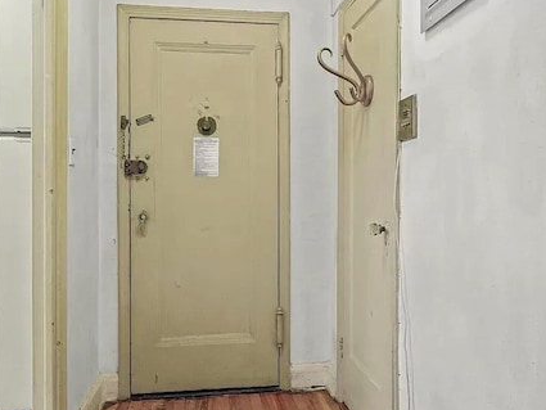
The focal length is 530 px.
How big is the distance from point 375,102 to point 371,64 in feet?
0.54

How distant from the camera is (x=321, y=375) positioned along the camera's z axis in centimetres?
267

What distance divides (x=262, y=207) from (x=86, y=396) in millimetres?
1190

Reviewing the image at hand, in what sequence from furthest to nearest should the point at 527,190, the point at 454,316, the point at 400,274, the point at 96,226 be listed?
the point at 96,226 > the point at 400,274 > the point at 454,316 > the point at 527,190

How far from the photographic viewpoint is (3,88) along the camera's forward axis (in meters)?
2.11

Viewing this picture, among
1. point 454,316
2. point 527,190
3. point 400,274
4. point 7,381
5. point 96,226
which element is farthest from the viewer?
point 96,226

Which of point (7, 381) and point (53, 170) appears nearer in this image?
point (53, 170)

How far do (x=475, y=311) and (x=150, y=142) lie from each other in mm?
1793

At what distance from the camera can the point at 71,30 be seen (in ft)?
6.57

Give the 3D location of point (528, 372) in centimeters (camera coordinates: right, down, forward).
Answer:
(51, 34, 105)

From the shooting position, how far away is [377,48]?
80.0 inches

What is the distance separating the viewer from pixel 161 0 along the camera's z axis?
8.59 ft

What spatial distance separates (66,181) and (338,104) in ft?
4.51

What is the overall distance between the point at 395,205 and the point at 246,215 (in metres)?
1.02

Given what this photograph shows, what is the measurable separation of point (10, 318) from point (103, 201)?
27.3 inches

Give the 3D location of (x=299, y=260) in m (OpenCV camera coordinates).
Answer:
(0.14, 0.28, 2.69)

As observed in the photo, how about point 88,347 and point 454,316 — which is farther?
point 88,347

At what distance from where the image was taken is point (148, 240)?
256 centimetres

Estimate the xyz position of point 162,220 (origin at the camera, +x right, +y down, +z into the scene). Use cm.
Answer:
(-54, 8, 258)

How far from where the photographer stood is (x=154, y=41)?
2.60m

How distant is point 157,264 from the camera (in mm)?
2564

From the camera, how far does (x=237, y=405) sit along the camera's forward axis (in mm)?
2431
